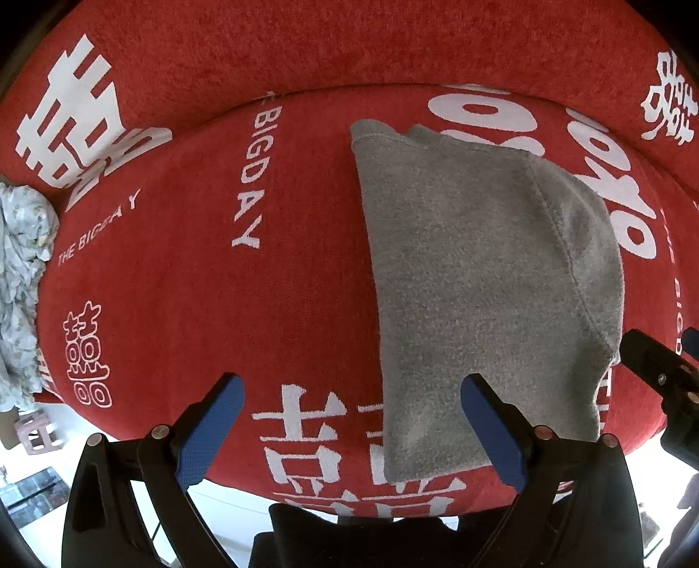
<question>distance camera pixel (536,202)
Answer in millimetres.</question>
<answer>149 mm or so.</answer>
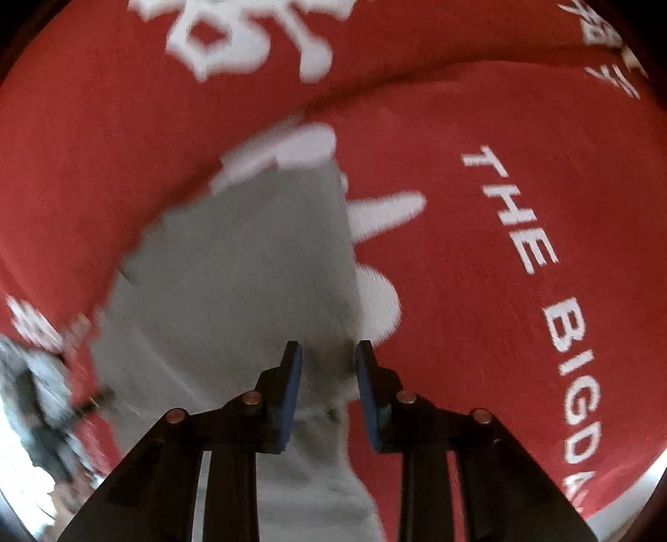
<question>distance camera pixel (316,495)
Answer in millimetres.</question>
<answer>129 mm or so.</answer>
